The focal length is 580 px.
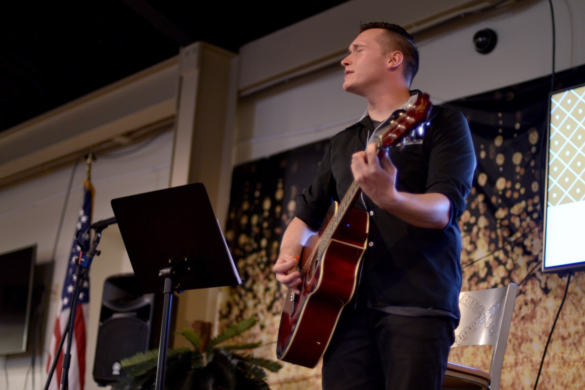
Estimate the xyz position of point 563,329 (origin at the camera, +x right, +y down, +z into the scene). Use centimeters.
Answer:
(137, 68, 292)

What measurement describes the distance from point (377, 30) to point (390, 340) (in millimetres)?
1011

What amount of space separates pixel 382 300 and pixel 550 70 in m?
2.55

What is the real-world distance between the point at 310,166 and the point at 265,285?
38.0 inches

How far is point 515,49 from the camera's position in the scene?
3.60 m

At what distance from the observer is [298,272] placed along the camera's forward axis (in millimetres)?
1692

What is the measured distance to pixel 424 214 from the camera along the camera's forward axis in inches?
51.4

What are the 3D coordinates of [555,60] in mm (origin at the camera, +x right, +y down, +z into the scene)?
(1528, -783, 3361)

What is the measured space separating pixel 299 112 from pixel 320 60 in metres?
0.47

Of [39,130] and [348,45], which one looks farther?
[39,130]

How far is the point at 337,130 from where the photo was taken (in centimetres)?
439

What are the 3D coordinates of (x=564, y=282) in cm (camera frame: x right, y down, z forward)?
(140, 45, 297)

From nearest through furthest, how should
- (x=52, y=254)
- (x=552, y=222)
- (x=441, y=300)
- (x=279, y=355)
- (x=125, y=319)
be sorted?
(x=441, y=300), (x=279, y=355), (x=552, y=222), (x=125, y=319), (x=52, y=254)

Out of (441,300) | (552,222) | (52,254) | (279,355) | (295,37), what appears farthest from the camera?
(52,254)

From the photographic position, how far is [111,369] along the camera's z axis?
402cm

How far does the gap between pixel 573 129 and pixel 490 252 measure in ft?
2.75

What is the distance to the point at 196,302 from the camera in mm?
4602

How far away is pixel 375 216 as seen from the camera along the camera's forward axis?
153cm

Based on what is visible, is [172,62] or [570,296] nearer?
[570,296]

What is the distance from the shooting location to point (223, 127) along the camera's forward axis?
5.16 m

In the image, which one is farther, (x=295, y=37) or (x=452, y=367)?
(x=295, y=37)

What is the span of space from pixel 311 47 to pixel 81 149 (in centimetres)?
319

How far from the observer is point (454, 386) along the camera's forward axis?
6.61 feet
